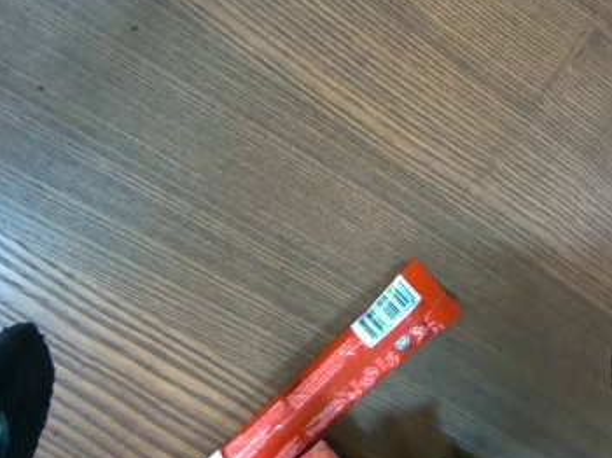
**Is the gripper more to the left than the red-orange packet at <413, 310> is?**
yes

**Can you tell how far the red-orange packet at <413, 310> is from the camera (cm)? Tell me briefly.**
About 26 centimeters.

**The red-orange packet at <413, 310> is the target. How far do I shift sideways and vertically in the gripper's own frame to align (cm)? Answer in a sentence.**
Move the gripper 3 centimeters to the right and 10 centimeters down.

